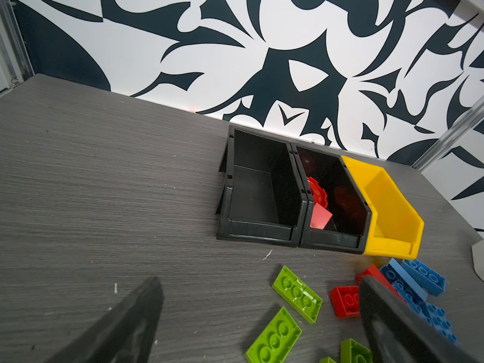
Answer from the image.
### Would pulling the green lego located at (289, 286) toward the studs-up blue brick located at (424, 275) mean dragging it to the left in the image?
No

### Using only one horizontal arrow key, which one, right or left, walks a crosshair from the studs-up blue brick located at (424, 275) onto the green lego located at (289, 286)?
Left

